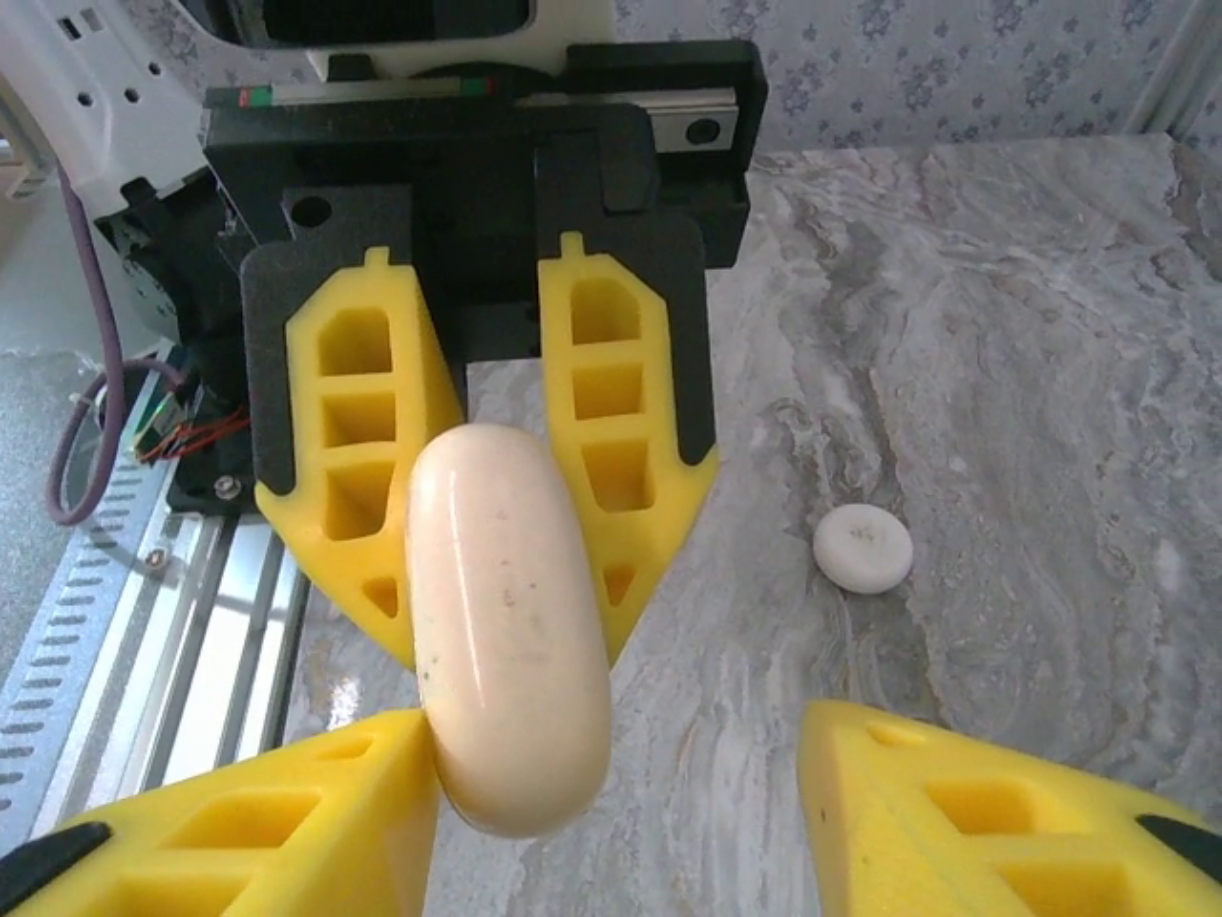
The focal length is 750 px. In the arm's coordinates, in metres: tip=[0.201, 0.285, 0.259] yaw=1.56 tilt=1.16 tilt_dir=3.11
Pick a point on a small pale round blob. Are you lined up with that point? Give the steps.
Small pale round blob: pixel (863, 545)
Going straight down, the gripper lands at: (621, 741)
Error right in the picture ~ 0.132 m
Error up in the picture ~ 0.177 m
Picture right, in the arm's axes = (cos(yaw), sin(yaw)) = (cos(1.56), sin(1.56)) = (0.011, 1.000)
Picture up, in the arm's axes = (-sin(yaw), cos(yaw)) = (-1.000, 0.011)
Move = error right * picture right + error up * picture up = 0.132 * (0.011, 1.000) + 0.177 * (-1.000, 0.011) = (-0.176, 0.134) m
New position = tip + move = (0.201, 0.285) + (-0.176, 0.134) = (0.025, 0.419) m
Distance to move = sqrt((-0.176)**2 + 0.134**2) = 0.221 m
Lined up (within 0.02 m)? 0.221 >= 0.02, so no
